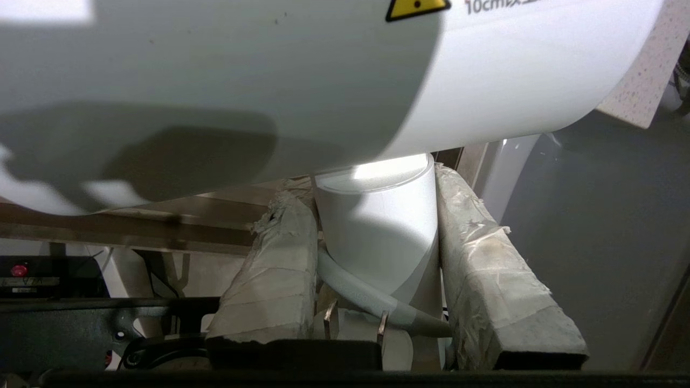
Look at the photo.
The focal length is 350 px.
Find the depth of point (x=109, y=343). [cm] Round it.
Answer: About 28 cm from the camera.
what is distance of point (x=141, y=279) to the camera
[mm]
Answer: Estimated at 793 mm.
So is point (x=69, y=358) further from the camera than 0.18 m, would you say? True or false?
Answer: true
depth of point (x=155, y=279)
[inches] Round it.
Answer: The camera is 33 in from point (x=155, y=279).
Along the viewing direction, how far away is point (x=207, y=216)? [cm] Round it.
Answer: It's about 68 cm away.
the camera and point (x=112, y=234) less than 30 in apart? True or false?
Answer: true
